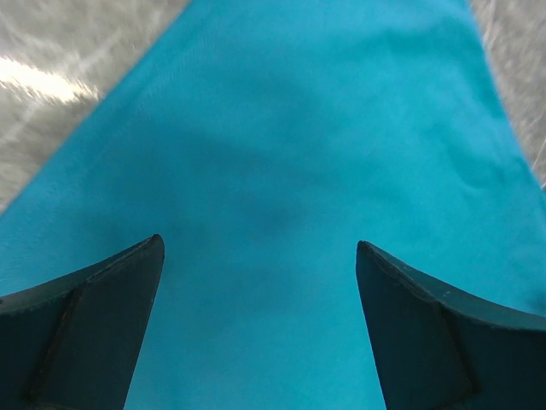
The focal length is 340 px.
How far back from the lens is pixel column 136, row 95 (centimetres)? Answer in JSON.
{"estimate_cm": 16.7}
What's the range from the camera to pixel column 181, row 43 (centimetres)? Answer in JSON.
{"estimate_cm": 17.1}
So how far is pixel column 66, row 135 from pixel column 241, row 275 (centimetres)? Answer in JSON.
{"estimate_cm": 12.6}
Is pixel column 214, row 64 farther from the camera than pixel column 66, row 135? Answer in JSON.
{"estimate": true}
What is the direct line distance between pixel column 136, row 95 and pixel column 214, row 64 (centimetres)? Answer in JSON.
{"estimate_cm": 4.5}
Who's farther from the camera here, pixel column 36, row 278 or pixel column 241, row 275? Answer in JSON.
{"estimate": "pixel column 241, row 275"}
